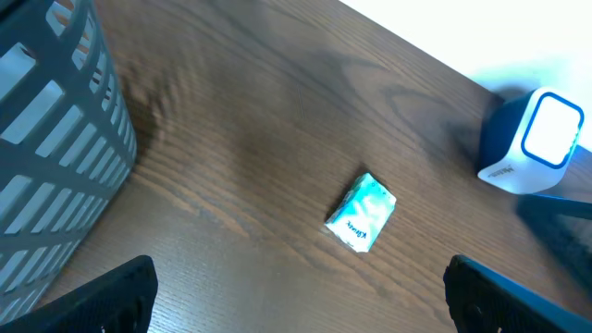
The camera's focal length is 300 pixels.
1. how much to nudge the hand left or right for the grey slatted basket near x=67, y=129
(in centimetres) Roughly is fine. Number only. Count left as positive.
14
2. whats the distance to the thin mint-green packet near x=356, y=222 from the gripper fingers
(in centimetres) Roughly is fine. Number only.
24
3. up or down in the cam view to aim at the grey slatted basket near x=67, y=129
up
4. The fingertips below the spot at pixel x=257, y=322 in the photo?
no
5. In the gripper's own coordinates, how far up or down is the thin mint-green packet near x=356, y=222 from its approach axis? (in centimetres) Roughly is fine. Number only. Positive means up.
-13
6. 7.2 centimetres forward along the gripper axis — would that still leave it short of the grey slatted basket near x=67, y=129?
yes
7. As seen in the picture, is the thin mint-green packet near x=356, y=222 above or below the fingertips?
above
